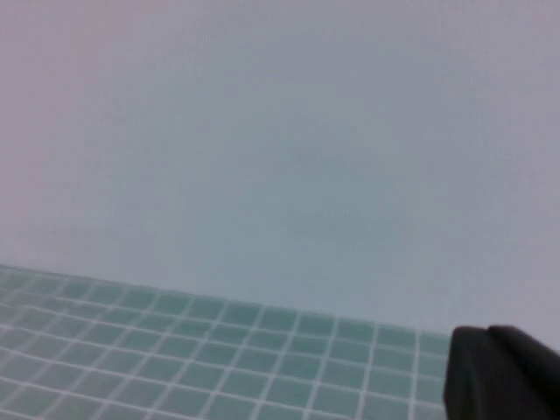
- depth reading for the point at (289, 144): 53.4 centimeters
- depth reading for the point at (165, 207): 60.5 centimeters
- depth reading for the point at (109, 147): 59.6 centimeters
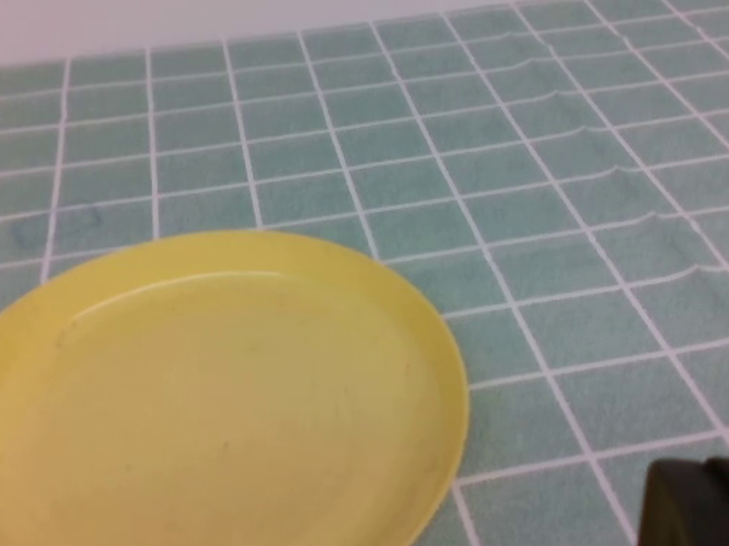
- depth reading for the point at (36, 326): 36.4 centimeters
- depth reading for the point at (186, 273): 39.4 centimeters
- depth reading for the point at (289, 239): 39.2 centimeters
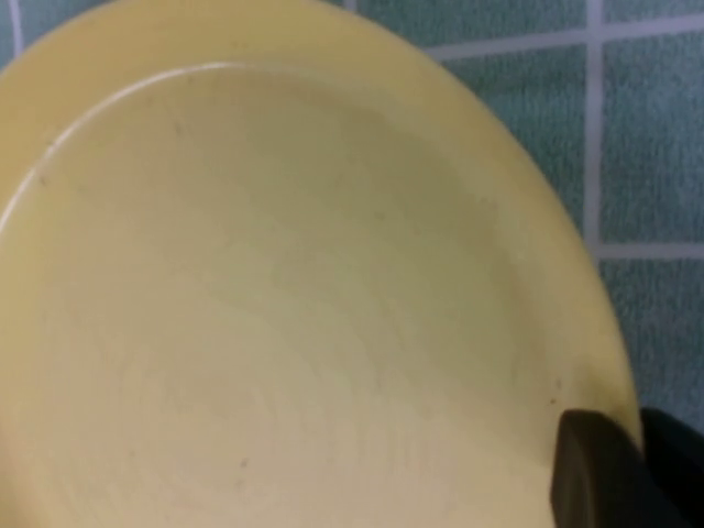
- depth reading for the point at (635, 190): 15.0 centimeters
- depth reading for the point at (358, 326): 14.6 centimeters
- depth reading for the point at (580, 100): 15.3 centimeters
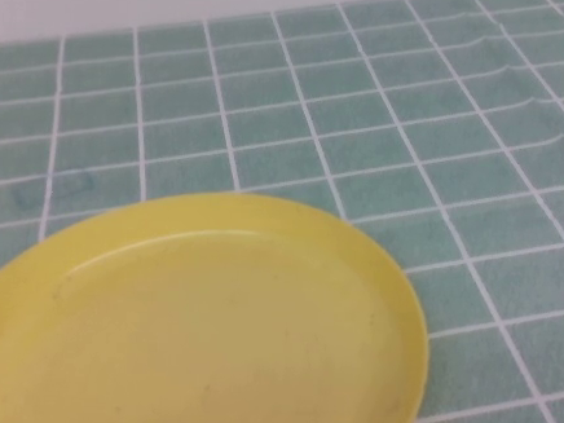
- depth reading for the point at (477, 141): 46.6 centimeters
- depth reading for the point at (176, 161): 46.8 centimeters
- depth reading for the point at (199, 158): 46.9 centimeters
